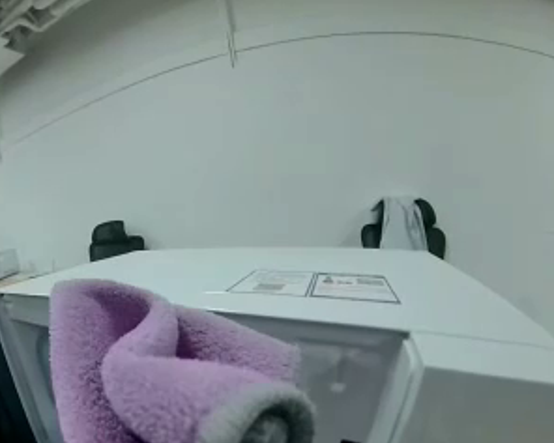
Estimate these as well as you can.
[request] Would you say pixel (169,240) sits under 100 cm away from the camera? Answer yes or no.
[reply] no
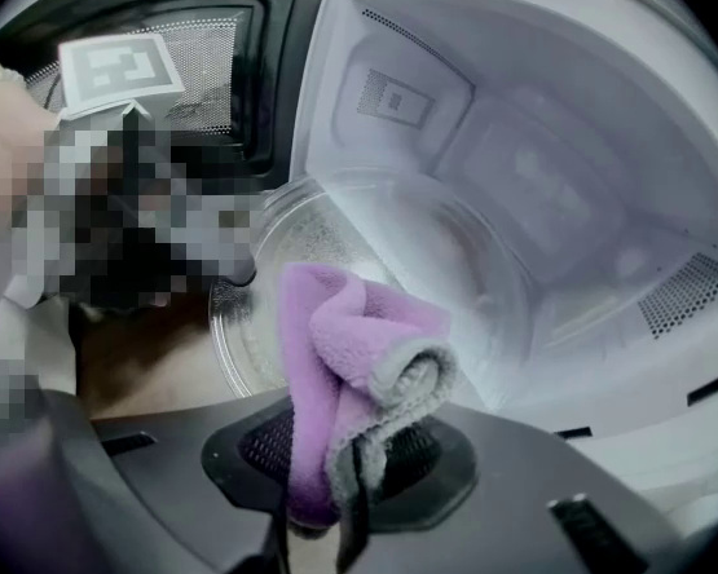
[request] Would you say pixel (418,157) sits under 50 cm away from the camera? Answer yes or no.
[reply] yes
